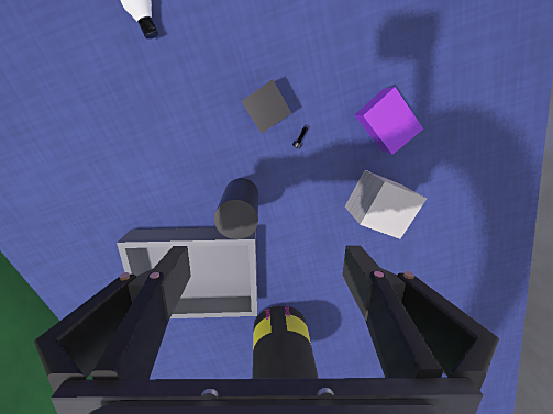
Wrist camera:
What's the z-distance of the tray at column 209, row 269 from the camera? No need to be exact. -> Approx. 30 cm
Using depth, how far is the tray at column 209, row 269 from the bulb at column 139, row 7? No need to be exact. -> Approx. 26 cm
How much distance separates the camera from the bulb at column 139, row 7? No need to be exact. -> Approx. 19 cm
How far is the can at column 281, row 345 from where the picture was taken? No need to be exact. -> Approx. 27 cm
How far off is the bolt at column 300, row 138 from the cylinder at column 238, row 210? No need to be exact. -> Approx. 10 cm
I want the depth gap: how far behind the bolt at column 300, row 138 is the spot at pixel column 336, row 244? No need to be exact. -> Approx. 6 cm
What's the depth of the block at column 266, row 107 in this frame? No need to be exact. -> Approx. 21 cm
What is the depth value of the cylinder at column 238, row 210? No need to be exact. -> Approx. 20 cm
